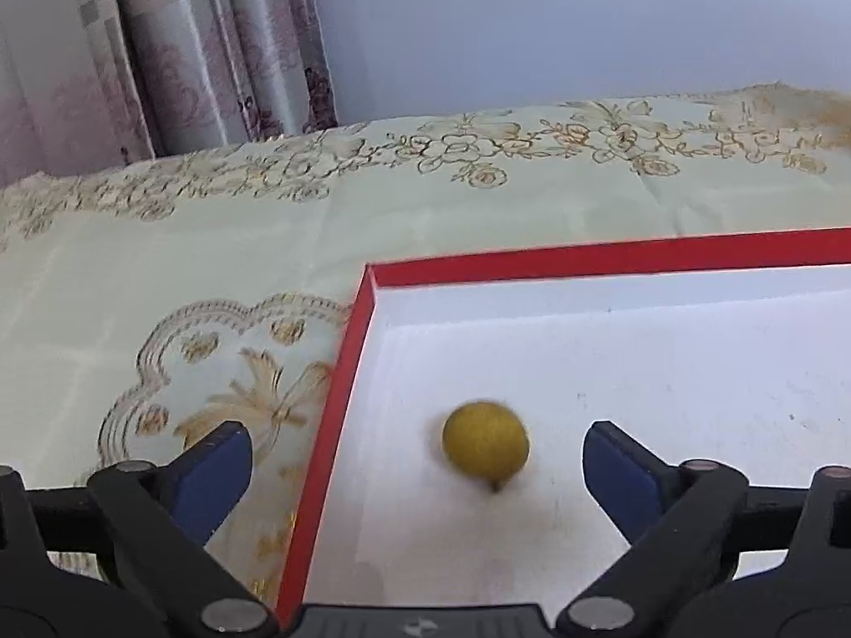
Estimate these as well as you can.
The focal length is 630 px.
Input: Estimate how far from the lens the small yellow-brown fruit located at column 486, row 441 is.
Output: 20.9cm
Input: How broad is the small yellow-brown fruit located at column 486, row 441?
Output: 3.2cm
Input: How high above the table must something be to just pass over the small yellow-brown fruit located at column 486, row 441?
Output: 3.1cm
